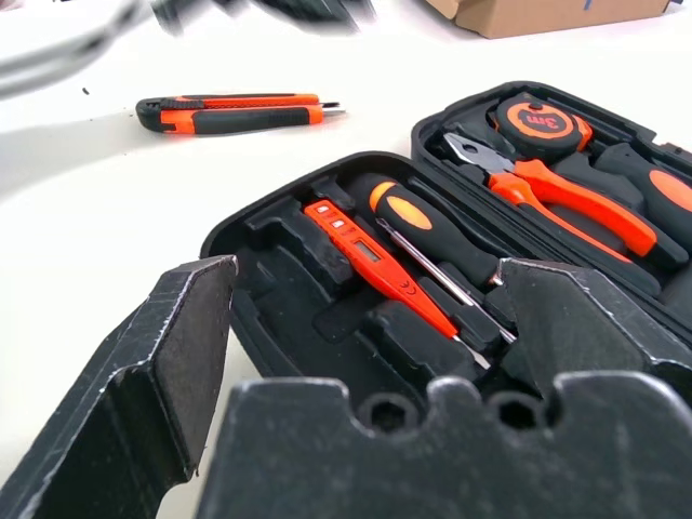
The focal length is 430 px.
How wide is the orange-and-black screwdriver at pixel (429, 231), for grasping purposes? Answer: The span of the orange-and-black screwdriver at pixel (429, 231) from edge to edge is 0.023 meters.
How wide is the slim orange tester screwdriver at pixel (364, 257) where the fingers would close on it? Answer: Edge to edge, the slim orange tester screwdriver at pixel (364, 257) spans 0.018 meters.
Please give distance of the orange-and-black screwdriver at pixel (429, 231) from the slim orange tester screwdriver at pixel (364, 257). Answer: The Euclidean distance from the orange-and-black screwdriver at pixel (429, 231) to the slim orange tester screwdriver at pixel (364, 257) measures 0.038 meters.
